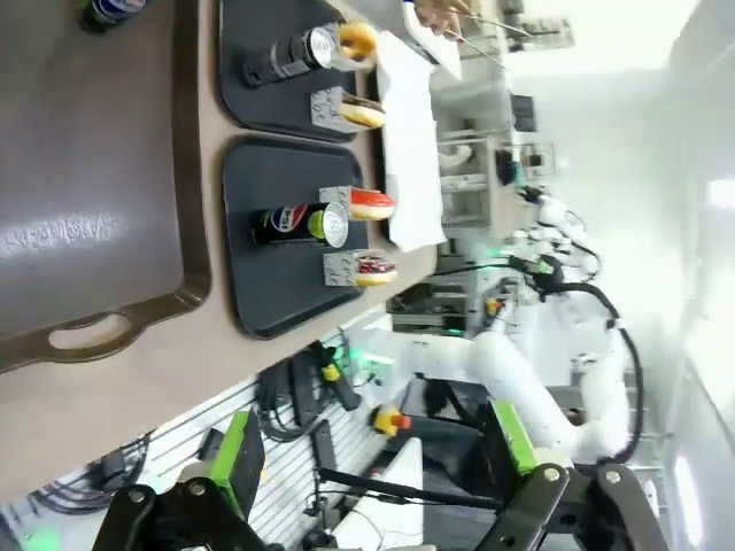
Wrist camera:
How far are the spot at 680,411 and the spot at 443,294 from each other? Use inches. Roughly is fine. 111
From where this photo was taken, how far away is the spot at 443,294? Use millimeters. 3174
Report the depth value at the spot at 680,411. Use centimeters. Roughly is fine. 329
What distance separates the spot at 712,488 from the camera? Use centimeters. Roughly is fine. 232
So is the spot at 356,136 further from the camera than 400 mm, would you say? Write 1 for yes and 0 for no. 1
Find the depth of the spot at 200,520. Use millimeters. 78
